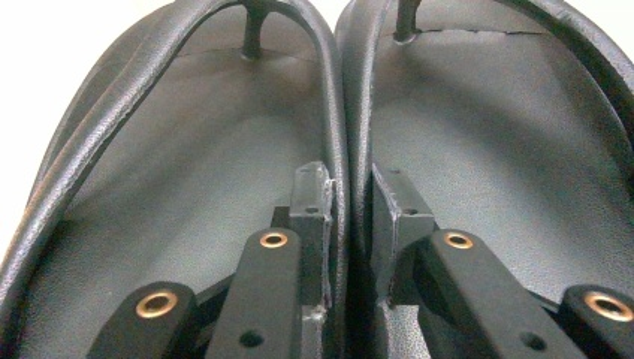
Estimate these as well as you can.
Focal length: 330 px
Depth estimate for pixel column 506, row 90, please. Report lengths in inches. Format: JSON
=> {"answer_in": 6.8}
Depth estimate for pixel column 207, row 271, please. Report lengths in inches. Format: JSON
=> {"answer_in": 4.2}
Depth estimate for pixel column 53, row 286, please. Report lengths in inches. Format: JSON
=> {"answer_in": 4.0}
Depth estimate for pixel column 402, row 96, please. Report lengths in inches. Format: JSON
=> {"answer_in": 6.7}
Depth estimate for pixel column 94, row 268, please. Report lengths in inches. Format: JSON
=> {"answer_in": 4.3}
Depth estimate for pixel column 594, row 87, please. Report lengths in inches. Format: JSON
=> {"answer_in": 6.7}
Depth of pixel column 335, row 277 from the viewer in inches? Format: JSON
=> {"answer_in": 3.4}
